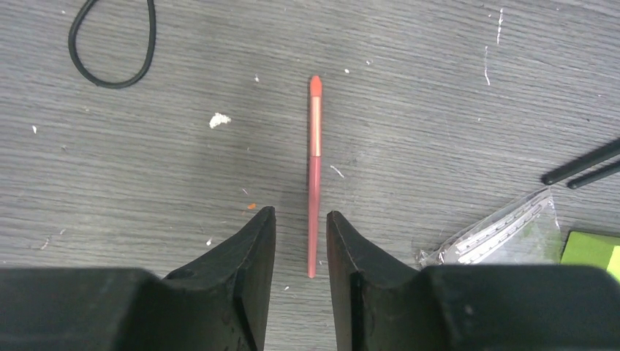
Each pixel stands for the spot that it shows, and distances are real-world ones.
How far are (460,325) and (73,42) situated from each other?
0.18 m

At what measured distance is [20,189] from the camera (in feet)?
0.48

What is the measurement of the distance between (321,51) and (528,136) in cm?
12.7

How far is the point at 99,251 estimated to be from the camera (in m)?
0.16

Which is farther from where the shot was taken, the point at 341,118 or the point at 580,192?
the point at 580,192

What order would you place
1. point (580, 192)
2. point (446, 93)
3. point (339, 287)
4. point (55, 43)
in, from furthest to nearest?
point (580, 192) > point (446, 93) > point (55, 43) > point (339, 287)

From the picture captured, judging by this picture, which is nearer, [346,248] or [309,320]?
[346,248]

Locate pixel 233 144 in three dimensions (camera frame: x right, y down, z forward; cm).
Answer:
(-3.6, -1.7, 15.7)

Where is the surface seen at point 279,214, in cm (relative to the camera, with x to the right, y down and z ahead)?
(-1.4, 1.8, 16.6)

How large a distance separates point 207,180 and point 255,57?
0.06 metres

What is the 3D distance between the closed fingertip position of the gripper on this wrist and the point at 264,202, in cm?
2.5

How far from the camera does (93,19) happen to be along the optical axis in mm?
139

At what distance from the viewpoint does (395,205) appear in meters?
0.17

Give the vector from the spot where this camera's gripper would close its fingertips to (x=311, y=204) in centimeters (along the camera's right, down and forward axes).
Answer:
(0.6, -0.5, 1.6)

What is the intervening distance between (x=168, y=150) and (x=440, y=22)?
5.92 inches

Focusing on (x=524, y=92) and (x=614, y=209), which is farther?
(x=614, y=209)

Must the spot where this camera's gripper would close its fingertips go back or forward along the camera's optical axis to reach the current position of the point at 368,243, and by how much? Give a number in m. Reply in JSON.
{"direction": "back", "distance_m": 0.049}

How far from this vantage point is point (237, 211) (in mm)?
163

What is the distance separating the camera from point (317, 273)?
0.17m

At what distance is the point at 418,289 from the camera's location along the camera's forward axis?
39 mm

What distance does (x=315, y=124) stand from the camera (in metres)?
0.16

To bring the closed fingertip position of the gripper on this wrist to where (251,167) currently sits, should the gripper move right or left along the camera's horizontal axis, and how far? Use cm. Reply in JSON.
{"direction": "left", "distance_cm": 2.5}

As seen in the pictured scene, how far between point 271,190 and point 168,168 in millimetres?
52

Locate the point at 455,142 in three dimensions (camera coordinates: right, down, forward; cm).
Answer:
(8.2, -2.0, 17.2)

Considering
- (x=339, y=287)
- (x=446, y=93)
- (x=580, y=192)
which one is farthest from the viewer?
(x=580, y=192)

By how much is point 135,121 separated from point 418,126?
14.2 centimetres

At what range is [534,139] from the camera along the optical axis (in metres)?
0.18
